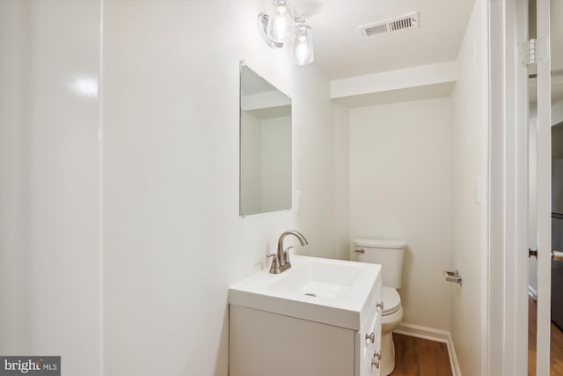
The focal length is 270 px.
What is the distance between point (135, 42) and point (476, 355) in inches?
78.2

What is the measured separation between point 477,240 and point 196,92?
1.51 metres

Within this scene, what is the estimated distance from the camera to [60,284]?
551 millimetres

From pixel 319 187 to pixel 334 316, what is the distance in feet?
4.38

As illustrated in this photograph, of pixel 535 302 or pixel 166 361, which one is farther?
pixel 535 302

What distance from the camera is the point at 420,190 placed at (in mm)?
2504

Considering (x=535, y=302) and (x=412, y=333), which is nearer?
(x=535, y=302)

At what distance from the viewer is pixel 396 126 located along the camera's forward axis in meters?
2.59

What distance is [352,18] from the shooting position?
1630 millimetres

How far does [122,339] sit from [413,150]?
8.40 ft

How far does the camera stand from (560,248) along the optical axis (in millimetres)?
1013

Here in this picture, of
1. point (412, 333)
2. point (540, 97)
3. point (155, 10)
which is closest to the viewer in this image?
point (155, 10)

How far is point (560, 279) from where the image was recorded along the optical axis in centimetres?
103

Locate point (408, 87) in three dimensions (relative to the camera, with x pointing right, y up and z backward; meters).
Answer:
(1.05, 0.83, -2.24)

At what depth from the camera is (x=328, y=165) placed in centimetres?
238

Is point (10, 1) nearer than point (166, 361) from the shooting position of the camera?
Yes

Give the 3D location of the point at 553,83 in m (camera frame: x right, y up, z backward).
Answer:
(0.99, 0.38, -0.99)

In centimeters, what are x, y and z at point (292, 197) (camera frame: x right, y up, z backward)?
(7, -6, -175)

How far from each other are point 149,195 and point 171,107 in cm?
29

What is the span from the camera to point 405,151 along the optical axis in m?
2.56

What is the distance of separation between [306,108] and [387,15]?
0.73 metres

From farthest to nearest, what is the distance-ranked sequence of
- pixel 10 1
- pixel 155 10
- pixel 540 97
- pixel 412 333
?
pixel 412 333, pixel 540 97, pixel 155 10, pixel 10 1

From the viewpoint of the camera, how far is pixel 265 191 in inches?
57.7
